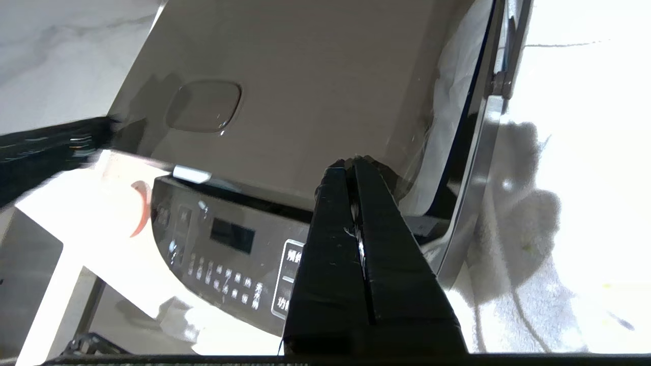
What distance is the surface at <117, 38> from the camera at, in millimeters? 674 mm.
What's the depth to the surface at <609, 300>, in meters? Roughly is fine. 0.27 m.
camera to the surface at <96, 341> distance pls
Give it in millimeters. 539 mm.
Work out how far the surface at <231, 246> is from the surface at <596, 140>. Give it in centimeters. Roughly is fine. 32 cm.
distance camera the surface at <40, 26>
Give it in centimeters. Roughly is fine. 57 cm.
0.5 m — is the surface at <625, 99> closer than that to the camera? Yes.
